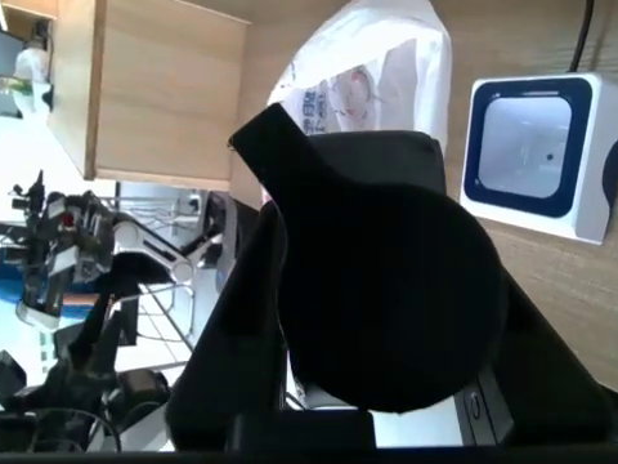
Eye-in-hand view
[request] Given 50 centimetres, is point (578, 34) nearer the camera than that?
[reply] yes
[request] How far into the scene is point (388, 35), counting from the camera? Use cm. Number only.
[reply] 36.2
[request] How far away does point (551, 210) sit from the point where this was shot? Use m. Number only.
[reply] 0.277
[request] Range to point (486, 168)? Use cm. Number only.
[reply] 31.8
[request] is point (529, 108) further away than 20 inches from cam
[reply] no
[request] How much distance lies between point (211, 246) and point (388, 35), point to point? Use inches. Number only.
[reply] 78.2
